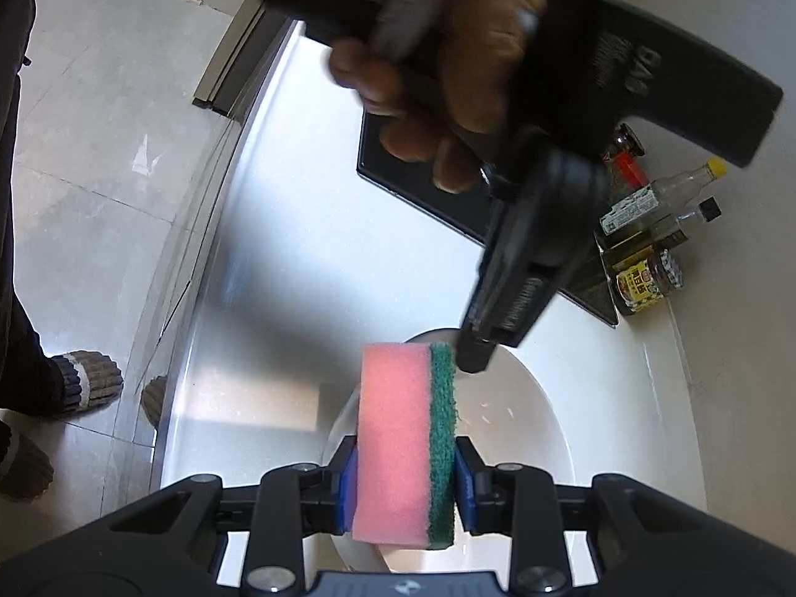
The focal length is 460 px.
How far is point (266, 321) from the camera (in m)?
0.27
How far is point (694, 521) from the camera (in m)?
0.06
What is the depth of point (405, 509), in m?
0.12
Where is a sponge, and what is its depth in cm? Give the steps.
Position in the image: (398, 444)
Opposite edges: (400, 548), (410, 342)
Size in pixels = √((410 - 400)² + (548 - 342)²) = 206 px
Actual size ≈ 6.1 cm
Distance = focal length · actual size / size in pixels = 460 · 6.1 / 206 = 13.6 cm
